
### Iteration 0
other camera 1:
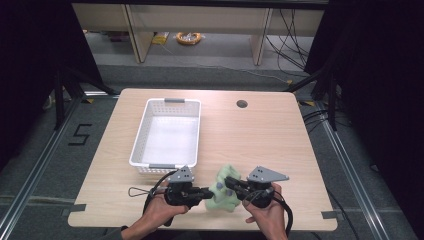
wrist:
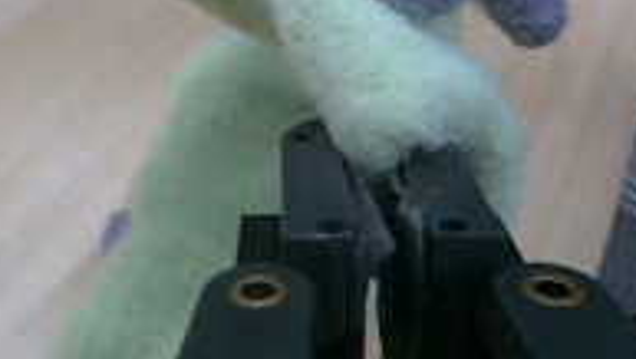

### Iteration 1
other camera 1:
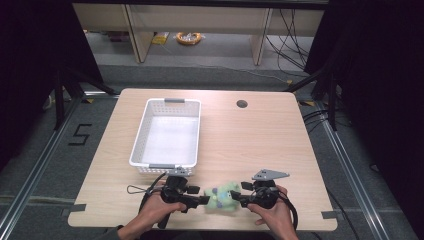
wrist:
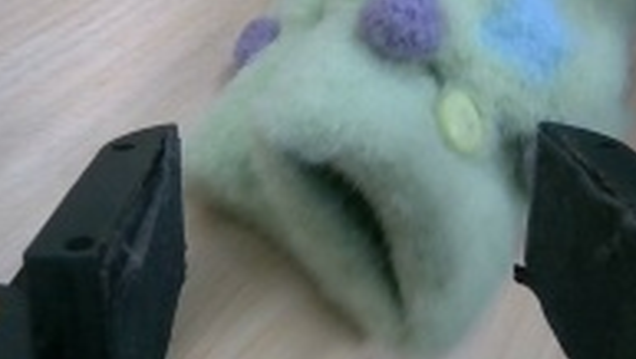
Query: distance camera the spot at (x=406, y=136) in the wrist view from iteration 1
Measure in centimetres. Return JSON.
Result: {"result_cm": 12.0}
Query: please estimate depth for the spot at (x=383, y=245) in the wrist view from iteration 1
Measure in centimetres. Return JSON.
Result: {"result_cm": 13.5}
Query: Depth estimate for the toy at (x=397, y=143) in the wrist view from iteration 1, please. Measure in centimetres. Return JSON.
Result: {"result_cm": 11.8}
